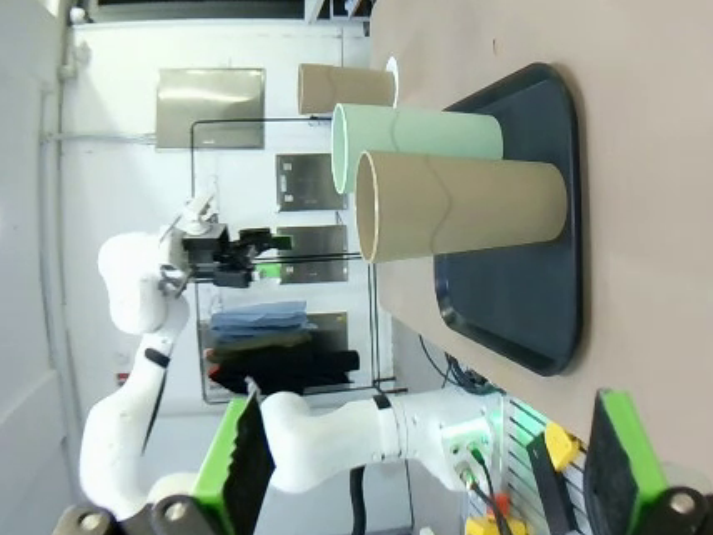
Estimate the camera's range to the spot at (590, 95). The camera is 0.41 m from the spot at (590, 95).
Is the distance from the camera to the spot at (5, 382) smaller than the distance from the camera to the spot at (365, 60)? Yep
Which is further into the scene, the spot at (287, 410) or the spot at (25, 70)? I'd go with the spot at (25, 70).
